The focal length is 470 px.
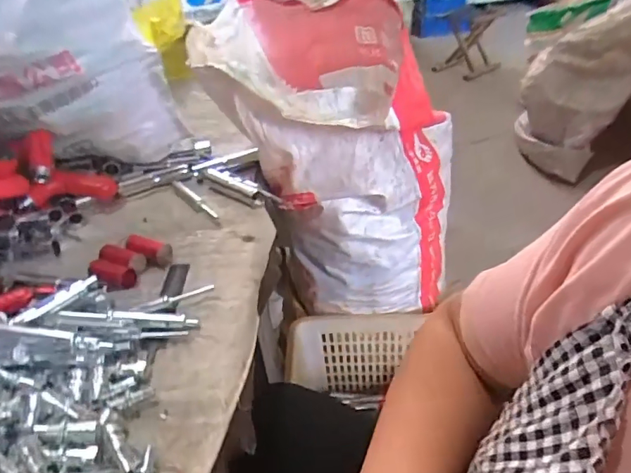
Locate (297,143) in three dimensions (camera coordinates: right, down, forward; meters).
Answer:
(-0.026, -0.134, 0.683)

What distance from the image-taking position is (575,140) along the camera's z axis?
189.0 centimetres

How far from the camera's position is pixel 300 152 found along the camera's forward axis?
2.290 feet

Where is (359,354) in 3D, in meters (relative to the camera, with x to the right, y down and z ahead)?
(0.099, 0.266, 1.035)

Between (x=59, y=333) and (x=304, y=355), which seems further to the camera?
(x=304, y=355)

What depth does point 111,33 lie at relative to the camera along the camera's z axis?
0.79 meters

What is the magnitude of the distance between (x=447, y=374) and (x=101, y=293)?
423 mm

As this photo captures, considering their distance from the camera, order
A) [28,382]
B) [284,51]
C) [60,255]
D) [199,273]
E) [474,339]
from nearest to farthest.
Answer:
[474,339]
[28,382]
[199,273]
[60,255]
[284,51]

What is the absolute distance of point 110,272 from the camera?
2.045ft

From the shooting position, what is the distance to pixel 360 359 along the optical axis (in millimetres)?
1049

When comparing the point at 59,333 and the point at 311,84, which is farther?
the point at 311,84

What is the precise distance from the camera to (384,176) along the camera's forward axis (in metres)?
0.74

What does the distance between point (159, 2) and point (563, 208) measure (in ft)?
5.88

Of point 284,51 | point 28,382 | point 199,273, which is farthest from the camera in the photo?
point 284,51

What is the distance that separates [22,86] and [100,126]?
12.1 cm

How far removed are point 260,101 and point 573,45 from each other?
1734mm

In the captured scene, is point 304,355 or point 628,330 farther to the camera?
point 304,355

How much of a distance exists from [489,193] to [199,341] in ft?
5.21

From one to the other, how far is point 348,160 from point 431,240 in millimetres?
313

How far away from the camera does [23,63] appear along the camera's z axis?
0.70m

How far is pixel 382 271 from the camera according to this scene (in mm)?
888

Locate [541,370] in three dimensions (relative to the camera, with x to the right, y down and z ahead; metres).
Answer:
(0.129, 0.077, 0.260)

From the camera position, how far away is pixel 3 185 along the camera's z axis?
0.69m
